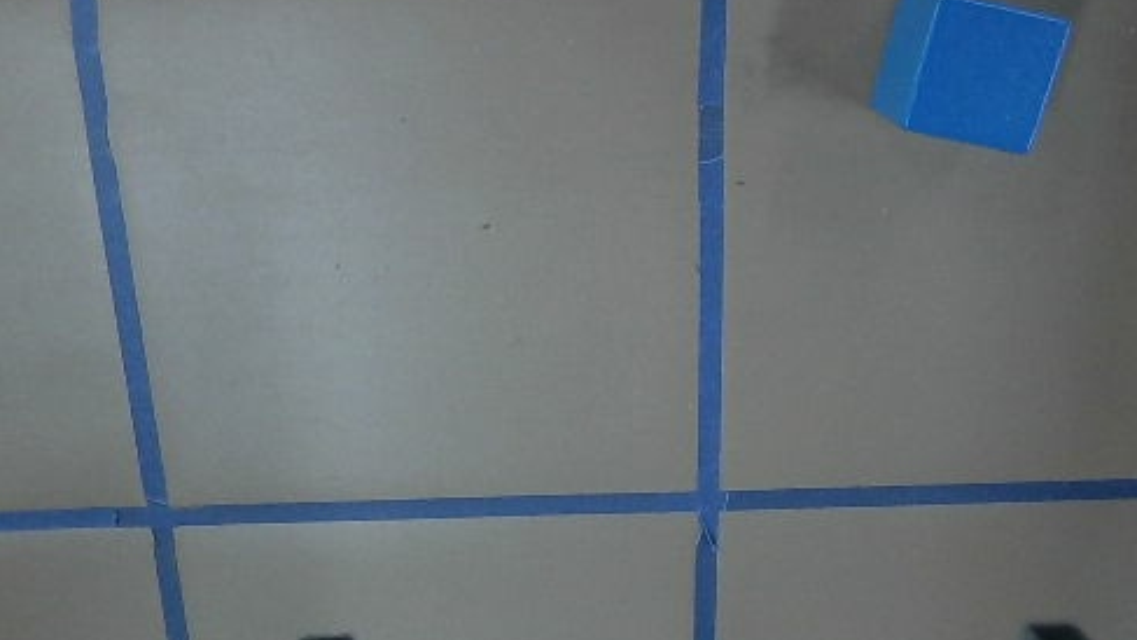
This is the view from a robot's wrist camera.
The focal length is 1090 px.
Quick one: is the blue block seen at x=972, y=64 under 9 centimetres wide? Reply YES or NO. YES.
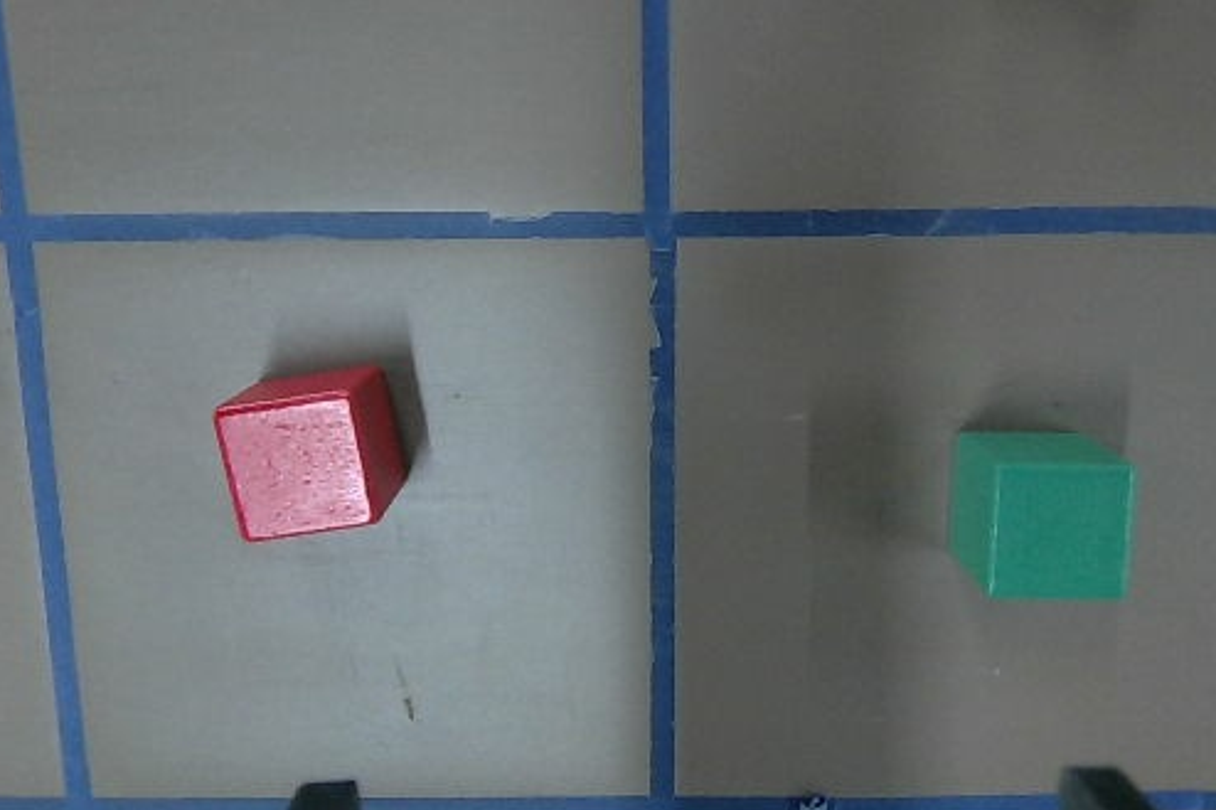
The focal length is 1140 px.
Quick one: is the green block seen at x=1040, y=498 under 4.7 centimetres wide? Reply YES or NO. NO.
